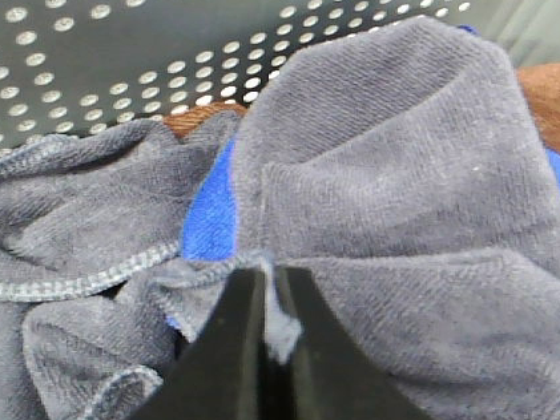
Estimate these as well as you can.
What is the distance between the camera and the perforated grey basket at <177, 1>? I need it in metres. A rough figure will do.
Around 0.18m.
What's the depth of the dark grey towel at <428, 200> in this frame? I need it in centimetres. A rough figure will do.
Around 17cm.
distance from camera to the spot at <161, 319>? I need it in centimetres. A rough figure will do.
Around 20cm.
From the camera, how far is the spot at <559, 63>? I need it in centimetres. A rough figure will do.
Around 29cm.
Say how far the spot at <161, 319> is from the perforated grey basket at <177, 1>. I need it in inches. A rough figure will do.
Around 4in.
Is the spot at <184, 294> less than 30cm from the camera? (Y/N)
Y.
